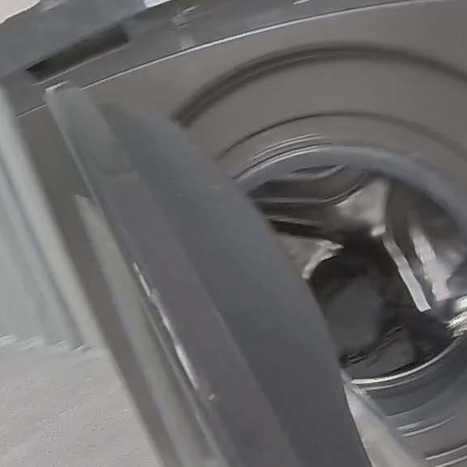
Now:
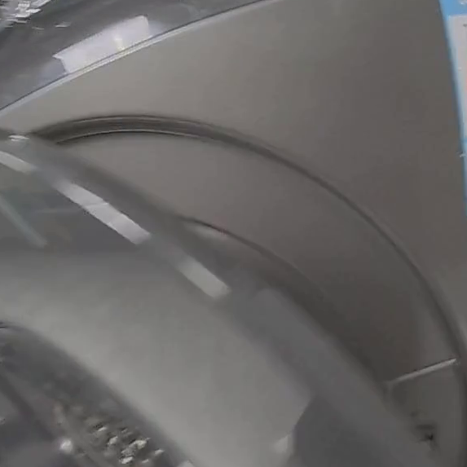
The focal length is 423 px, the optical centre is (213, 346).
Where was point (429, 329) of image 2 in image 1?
out of view
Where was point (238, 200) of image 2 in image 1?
[464, 122]
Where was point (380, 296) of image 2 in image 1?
out of view
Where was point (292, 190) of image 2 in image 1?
out of view
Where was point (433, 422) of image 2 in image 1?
out of view
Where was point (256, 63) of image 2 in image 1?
out of view
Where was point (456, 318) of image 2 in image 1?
out of view
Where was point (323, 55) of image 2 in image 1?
out of view
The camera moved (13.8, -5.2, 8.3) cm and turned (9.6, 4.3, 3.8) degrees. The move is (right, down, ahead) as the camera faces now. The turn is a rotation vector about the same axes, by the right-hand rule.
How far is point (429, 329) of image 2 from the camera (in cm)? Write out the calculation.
Same point in image 1: out of view, so can't triangulate
Depth by eye: about 21.4 cm
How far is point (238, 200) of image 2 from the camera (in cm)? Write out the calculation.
Same point in image 1: (464, 122)
Lens distortion: too large to triangulate
Depth by eye: about 21.1 cm
